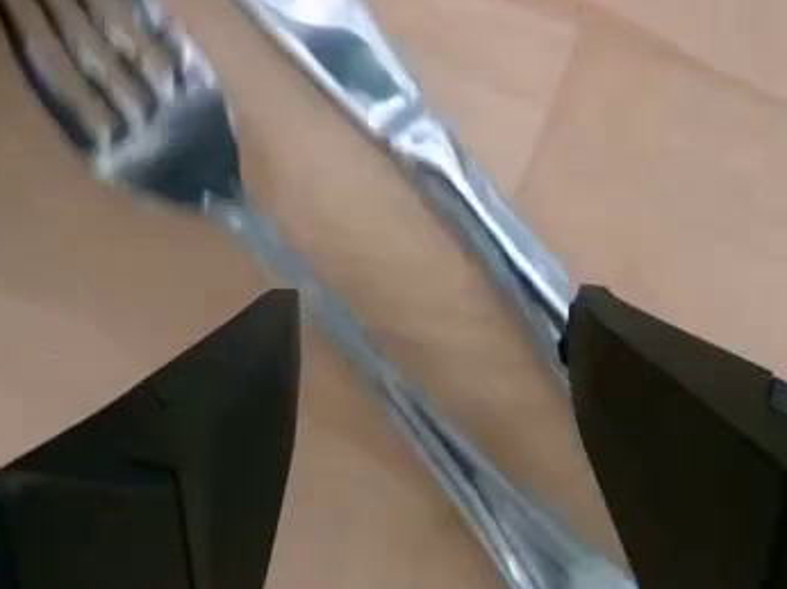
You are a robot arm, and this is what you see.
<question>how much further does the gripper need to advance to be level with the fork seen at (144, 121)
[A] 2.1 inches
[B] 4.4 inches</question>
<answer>A</answer>
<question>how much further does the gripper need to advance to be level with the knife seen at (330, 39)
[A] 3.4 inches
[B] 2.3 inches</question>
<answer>B</answer>
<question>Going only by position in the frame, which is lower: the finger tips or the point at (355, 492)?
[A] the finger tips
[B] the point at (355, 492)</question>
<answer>B</answer>
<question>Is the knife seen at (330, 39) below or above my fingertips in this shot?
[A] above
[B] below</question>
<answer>A</answer>
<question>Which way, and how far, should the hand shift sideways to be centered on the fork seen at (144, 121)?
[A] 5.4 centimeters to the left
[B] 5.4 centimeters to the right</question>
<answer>A</answer>
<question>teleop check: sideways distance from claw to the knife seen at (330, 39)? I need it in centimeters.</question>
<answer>1.6 centimeters to the left.</answer>
